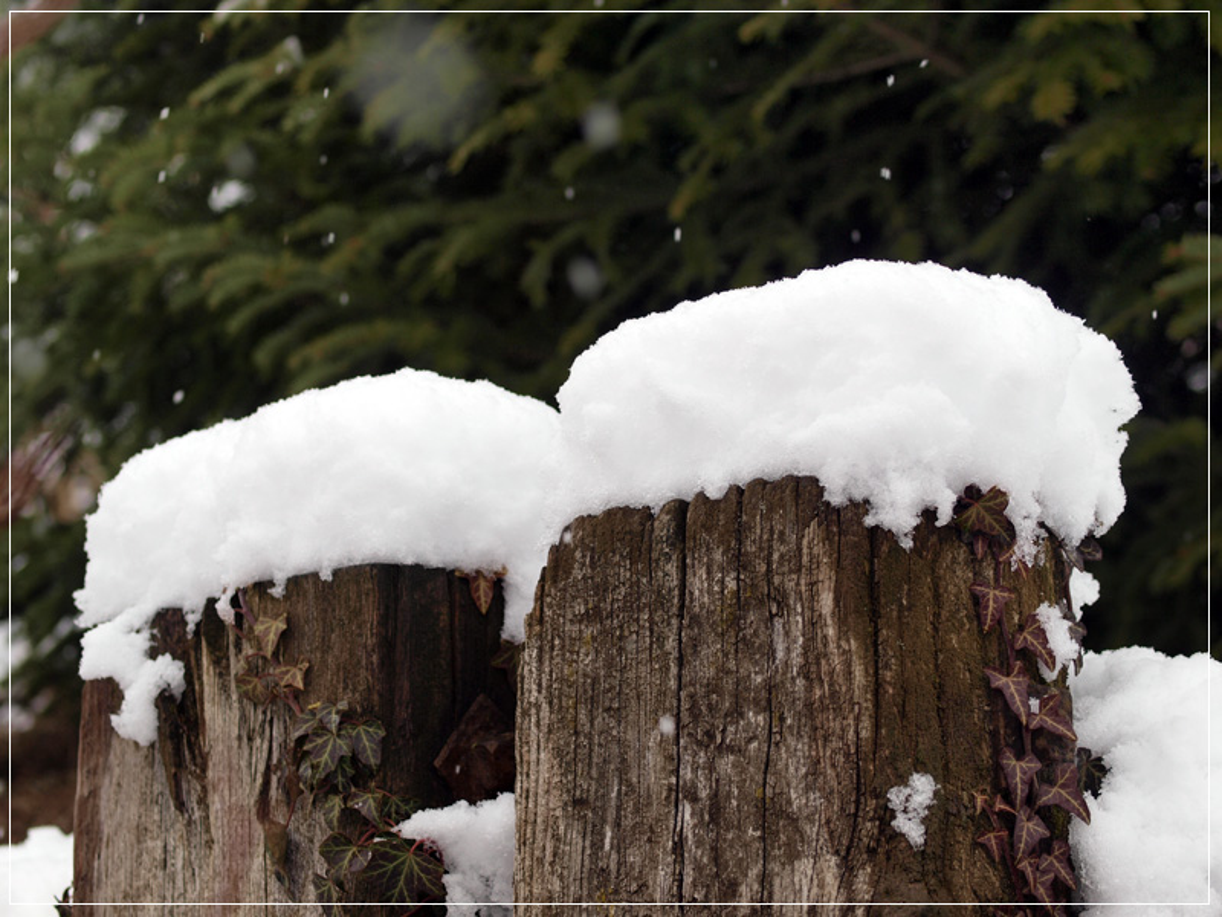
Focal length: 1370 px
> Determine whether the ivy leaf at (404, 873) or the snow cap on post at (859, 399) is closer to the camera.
the snow cap on post
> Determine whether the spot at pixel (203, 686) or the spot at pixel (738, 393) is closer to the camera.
the spot at pixel (738, 393)
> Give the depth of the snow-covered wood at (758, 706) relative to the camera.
589 mm
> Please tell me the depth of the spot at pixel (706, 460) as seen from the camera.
616 mm
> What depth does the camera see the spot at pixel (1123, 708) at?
633 mm
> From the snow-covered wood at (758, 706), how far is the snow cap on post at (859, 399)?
139 mm
